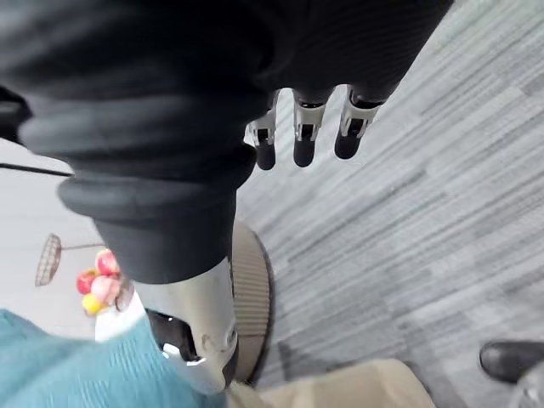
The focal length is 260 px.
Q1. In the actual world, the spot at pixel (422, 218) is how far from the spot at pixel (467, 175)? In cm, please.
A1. 13.0 cm.

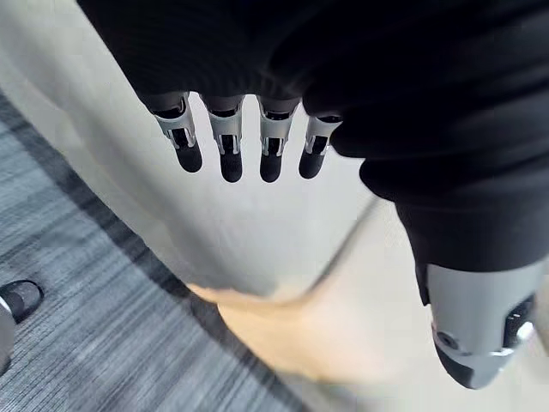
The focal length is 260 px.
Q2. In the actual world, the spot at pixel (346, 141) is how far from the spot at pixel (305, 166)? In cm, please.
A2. 10.3 cm.

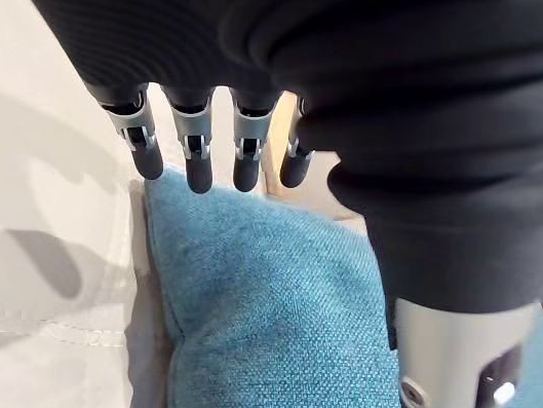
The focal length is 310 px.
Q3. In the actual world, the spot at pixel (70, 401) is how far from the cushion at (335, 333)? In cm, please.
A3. 12.0 cm.

